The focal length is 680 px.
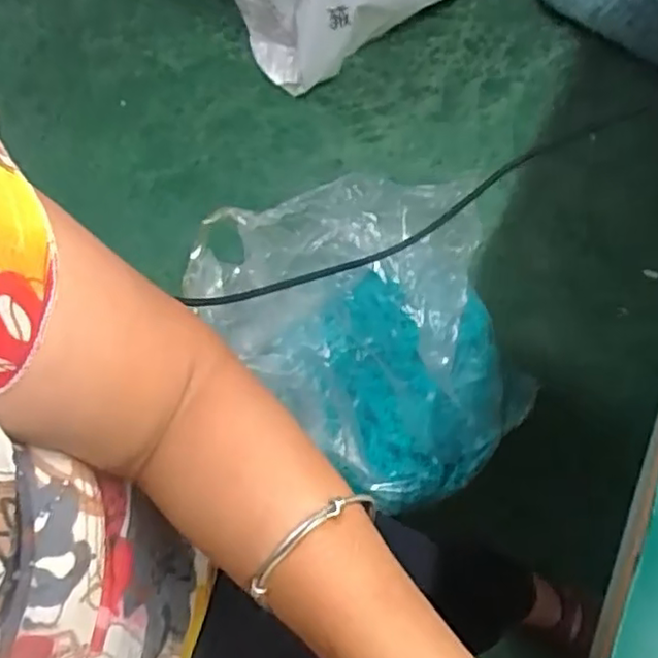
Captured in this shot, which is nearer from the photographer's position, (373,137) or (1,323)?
(1,323)

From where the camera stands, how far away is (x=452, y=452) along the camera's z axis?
2.885 feet

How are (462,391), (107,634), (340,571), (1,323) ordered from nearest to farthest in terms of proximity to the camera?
(1,323) < (340,571) < (107,634) < (462,391)

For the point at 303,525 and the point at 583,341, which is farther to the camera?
the point at 583,341

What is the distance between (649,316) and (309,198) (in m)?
0.813

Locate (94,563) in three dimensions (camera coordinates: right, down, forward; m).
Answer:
(-0.100, 0.101, 0.302)

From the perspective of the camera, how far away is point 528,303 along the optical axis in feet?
3.733

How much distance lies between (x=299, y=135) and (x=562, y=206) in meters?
0.523

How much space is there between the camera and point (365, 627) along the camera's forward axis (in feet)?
0.876

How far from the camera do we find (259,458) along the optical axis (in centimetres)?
30.2

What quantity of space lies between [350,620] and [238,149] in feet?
4.115

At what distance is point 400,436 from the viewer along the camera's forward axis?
0.905m

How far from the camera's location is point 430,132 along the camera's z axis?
4.384ft

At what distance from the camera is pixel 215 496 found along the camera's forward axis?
11.69 inches

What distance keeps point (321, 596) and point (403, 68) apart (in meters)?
1.332

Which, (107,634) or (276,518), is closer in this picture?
(276,518)

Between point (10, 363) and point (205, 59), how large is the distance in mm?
1430

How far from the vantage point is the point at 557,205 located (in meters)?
1.212

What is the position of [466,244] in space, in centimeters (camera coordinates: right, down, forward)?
(14.2, -8.6, 68.6)

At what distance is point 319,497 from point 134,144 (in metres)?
1.236

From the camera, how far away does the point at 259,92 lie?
54.31 inches

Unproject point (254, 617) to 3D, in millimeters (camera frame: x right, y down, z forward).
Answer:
(-52, 207, 497)

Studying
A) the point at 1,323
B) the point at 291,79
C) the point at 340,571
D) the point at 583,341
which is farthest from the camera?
the point at 291,79
